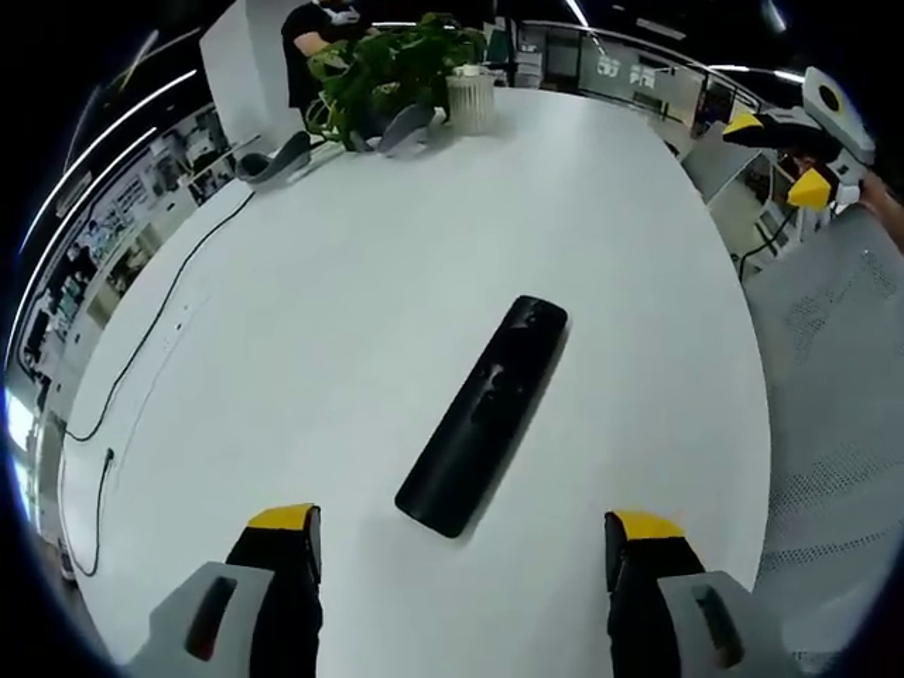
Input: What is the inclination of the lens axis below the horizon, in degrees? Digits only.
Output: 54
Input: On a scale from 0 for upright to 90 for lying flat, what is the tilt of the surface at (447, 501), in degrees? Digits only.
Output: 80
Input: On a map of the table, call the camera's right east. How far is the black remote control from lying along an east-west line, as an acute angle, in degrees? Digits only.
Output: 59
